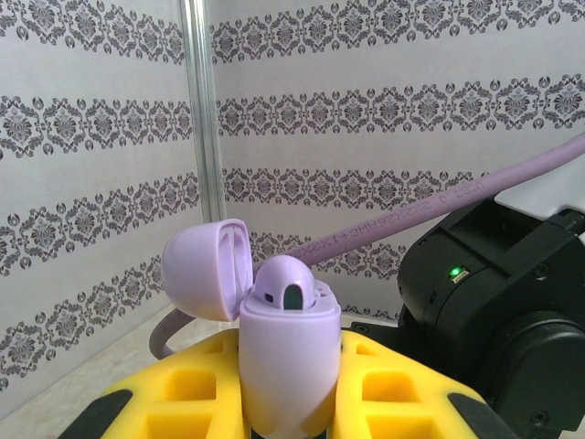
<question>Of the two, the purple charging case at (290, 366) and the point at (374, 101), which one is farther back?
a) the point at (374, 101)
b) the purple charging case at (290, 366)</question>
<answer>a</answer>
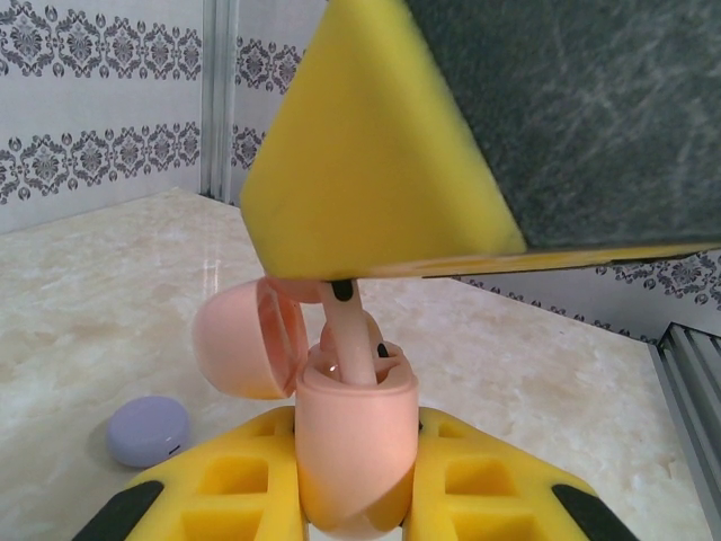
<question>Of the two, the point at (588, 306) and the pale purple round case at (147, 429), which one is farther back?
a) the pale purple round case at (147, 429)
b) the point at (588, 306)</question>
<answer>b</answer>
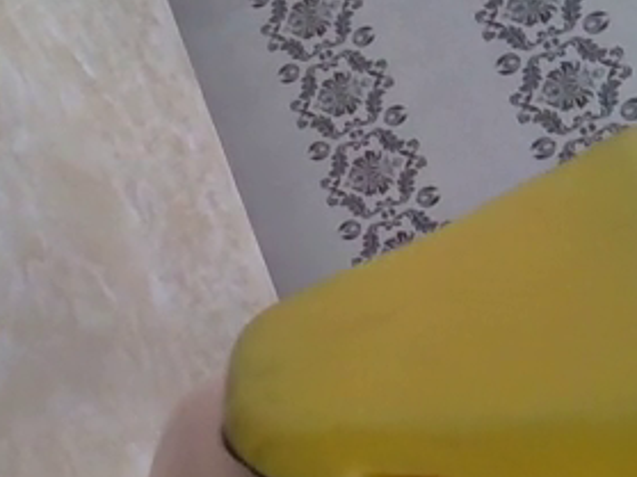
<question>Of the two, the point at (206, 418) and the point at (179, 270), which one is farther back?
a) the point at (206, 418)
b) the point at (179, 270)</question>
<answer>b</answer>
